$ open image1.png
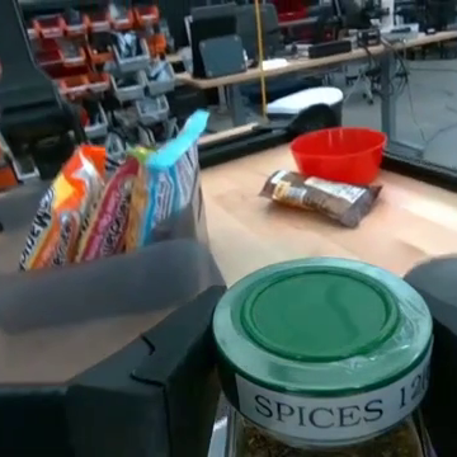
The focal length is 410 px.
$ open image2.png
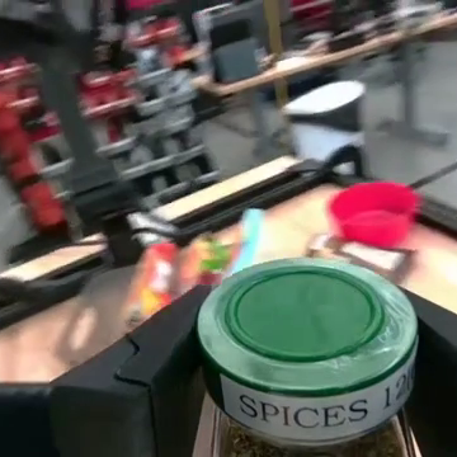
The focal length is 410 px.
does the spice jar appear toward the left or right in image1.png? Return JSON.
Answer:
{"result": "right"}
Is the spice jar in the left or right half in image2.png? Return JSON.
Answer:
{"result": "right"}
